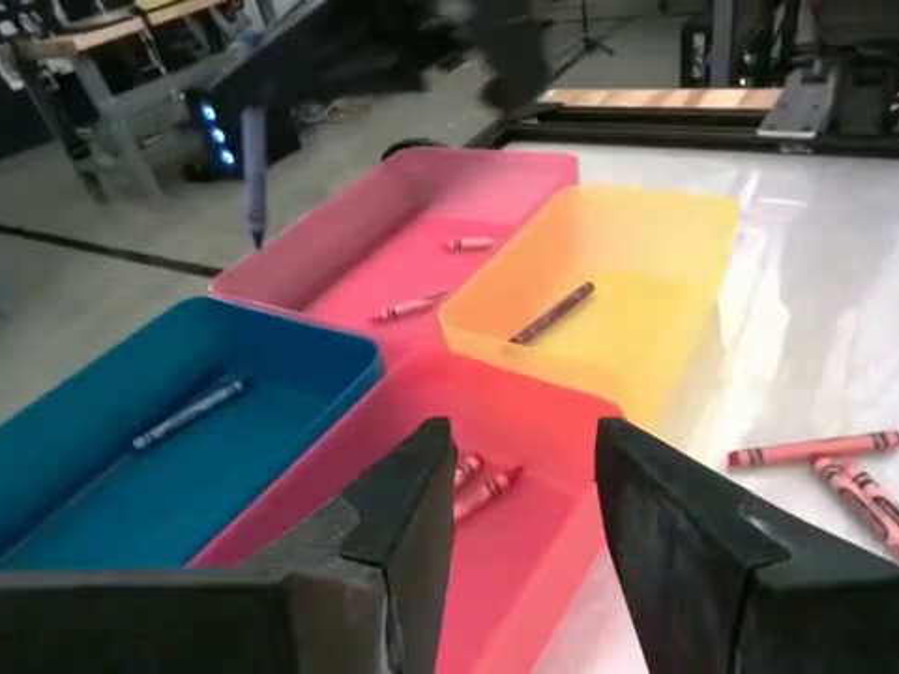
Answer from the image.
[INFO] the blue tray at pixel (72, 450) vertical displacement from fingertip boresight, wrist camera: 14.5 centimeters down.
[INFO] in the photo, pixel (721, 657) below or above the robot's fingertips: Below.
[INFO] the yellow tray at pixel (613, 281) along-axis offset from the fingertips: 35.7 centimeters.
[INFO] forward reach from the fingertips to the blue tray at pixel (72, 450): 25.0 centimeters.
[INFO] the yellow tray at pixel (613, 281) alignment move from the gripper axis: 10.0 centimeters right, 5.8 centimeters down.
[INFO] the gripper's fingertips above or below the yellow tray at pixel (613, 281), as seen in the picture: Below.
